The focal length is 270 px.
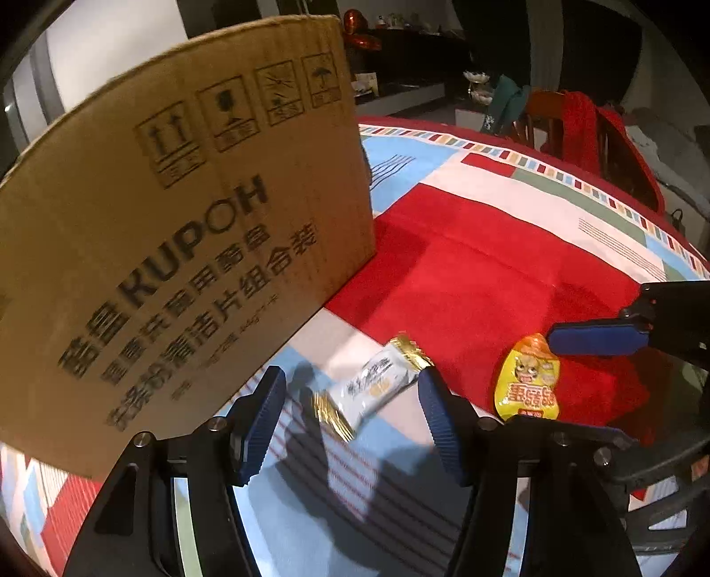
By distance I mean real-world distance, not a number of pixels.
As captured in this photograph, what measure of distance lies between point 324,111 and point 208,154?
0.170ft

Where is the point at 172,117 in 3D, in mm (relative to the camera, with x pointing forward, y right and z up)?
(52, -52, 53)

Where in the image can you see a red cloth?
(581, 129)

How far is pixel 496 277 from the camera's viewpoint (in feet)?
0.513

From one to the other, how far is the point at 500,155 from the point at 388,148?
141 mm

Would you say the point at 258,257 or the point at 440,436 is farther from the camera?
the point at 258,257

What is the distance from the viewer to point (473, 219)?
0.634 feet

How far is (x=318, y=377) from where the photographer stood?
13.7cm

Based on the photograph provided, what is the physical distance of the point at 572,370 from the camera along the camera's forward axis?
109mm

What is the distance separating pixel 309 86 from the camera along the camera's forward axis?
0.080 m

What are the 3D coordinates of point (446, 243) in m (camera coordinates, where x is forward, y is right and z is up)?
(0.182, 0.067, 0.041)

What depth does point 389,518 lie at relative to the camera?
89mm

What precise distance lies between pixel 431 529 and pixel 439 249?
167 mm

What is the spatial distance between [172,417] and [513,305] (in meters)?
0.195

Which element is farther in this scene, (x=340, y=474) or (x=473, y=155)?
(x=473, y=155)

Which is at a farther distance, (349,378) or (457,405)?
(349,378)

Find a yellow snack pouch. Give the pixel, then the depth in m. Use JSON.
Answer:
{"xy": [528, 384], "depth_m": 0.097}

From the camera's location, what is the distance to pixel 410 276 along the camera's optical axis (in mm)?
168

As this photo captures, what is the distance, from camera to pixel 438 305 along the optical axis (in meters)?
0.152

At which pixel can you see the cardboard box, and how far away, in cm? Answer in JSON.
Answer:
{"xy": [178, 213], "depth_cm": 7.1}
